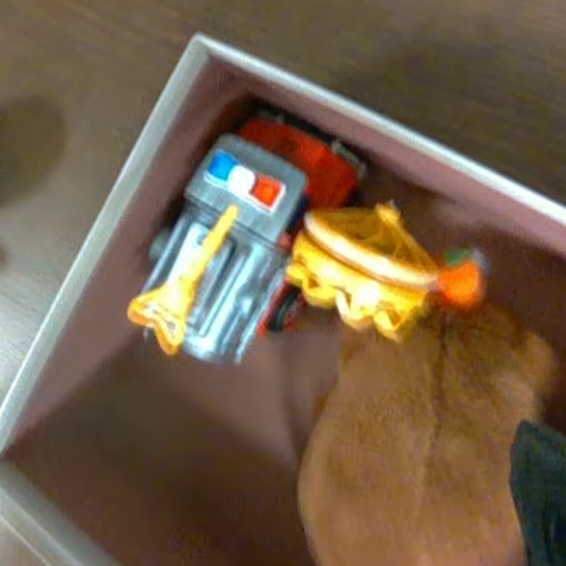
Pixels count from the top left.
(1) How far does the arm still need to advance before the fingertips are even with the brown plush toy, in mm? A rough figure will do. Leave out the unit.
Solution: 48
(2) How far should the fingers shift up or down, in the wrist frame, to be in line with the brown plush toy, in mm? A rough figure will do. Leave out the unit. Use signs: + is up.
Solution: -64
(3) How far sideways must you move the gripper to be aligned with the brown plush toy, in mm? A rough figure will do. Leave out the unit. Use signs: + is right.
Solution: 58
